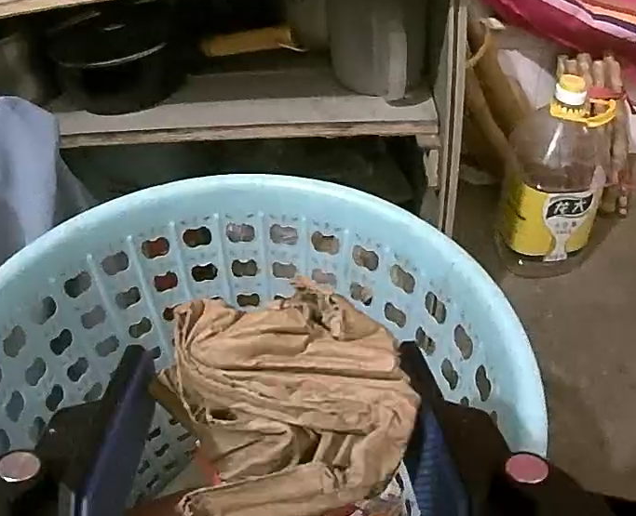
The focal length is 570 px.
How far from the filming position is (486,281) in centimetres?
23.8

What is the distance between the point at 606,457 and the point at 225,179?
68.8 cm

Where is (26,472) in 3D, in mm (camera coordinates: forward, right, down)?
(69, -40, 31)

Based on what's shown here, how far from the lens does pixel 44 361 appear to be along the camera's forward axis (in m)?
0.272

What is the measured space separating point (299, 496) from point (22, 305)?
21.6 cm

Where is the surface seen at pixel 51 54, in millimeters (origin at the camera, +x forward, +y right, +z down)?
(649, -339, -260)

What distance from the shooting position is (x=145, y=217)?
29.2 centimetres

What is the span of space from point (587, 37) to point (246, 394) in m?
1.060

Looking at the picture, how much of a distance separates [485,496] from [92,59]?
693 millimetres

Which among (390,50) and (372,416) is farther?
(390,50)

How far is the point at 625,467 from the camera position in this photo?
68.6 centimetres

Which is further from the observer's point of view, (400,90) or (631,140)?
(631,140)

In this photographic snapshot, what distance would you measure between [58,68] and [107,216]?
1.657 ft

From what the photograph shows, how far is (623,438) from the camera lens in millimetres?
719

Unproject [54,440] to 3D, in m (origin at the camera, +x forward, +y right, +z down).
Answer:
(0.081, -0.041, 0.030)

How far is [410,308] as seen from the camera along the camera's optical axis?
0.287m

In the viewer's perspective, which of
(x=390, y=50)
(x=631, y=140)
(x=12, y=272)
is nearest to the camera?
(x=12, y=272)

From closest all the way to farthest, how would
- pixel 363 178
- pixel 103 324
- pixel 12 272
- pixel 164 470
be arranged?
1. pixel 12 272
2. pixel 103 324
3. pixel 164 470
4. pixel 363 178

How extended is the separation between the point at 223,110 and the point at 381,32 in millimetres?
213

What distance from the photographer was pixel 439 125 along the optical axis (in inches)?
24.81

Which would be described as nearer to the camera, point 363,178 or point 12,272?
point 12,272

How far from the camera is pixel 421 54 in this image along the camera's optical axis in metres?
0.613

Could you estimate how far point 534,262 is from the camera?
36.20 inches
